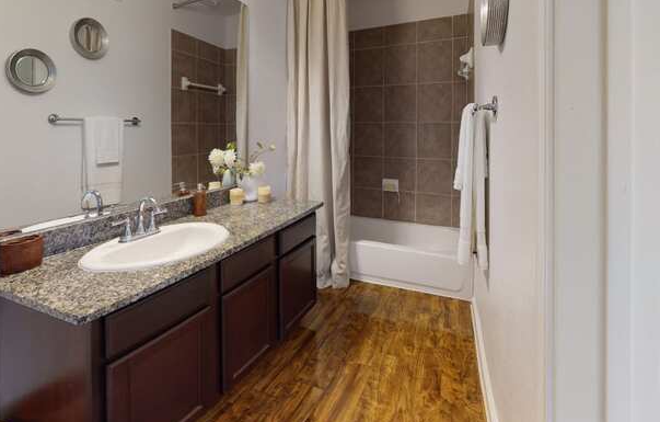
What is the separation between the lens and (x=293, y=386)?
5.70 feet

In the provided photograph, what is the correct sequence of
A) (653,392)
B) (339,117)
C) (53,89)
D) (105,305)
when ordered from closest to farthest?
1. (653,392)
2. (105,305)
3. (53,89)
4. (339,117)

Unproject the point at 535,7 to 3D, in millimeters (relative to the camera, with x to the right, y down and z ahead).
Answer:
(445, -440, 732)

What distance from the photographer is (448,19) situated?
3.01 meters

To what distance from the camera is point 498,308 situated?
1356 mm

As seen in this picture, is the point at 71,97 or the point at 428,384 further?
the point at 428,384

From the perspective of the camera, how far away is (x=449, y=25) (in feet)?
9.88

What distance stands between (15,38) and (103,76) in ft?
1.01

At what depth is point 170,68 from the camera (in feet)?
6.07

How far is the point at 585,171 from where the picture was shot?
0.44 meters

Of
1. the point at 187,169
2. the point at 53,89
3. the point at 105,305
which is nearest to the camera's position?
the point at 105,305

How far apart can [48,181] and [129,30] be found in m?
0.80

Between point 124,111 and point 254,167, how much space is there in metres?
0.84

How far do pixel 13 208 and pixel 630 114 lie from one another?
5.69 ft

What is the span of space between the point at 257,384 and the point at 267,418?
247 mm

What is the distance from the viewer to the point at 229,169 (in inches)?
88.7

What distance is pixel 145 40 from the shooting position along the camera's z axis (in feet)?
5.60

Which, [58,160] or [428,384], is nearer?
[58,160]

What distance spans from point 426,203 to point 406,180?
295 millimetres

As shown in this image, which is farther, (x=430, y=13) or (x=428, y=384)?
(x=430, y=13)

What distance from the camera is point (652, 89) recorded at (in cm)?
38

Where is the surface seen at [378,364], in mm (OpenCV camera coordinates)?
(268, 848, 1903)

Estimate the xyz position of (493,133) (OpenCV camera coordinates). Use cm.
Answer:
(73, -35, 151)
